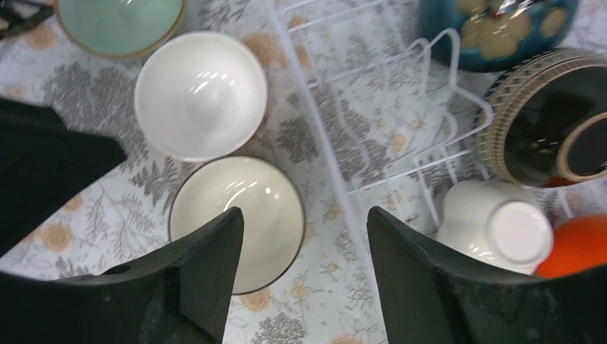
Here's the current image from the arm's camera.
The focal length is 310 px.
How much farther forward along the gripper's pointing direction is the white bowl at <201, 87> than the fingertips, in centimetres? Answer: 18.8 centimetres
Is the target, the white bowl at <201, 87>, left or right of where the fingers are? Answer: left
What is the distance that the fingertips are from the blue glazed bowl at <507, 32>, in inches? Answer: 8.1 inches
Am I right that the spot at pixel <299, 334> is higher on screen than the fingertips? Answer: no
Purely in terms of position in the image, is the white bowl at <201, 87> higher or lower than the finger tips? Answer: higher
